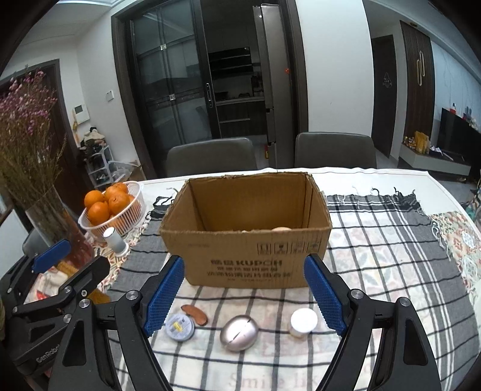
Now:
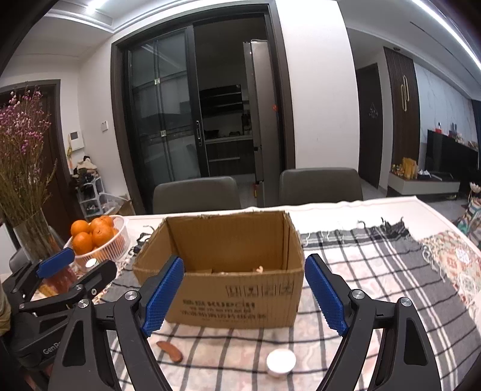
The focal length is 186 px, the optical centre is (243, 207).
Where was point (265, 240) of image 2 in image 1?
[287, 200]
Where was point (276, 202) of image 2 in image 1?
[291, 163]
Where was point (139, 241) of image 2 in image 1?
[155, 205]
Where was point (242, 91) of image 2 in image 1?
[251, 53]
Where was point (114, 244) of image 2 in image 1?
[131, 210]
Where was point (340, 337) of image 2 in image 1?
hidden
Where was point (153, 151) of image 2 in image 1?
[161, 115]
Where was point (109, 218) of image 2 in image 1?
[123, 185]
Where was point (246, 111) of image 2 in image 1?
[256, 73]
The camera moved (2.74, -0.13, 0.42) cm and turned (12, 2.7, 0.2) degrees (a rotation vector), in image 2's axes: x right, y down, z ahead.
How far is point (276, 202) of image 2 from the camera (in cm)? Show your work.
In image 1: (291, 163)
Lens distortion: small
Without the rotation = (291, 163) rotated by (-12, -2.7, -0.2) degrees = (281, 203)
Parallax in x = 281 − 276 = 5 px, too small to triangulate
Depth by eye ≈ 181.7 cm
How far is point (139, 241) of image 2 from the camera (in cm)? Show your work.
In image 1: (155, 205)
Lens distortion: too large to triangulate
Depth by eye ≈ 53.9 cm
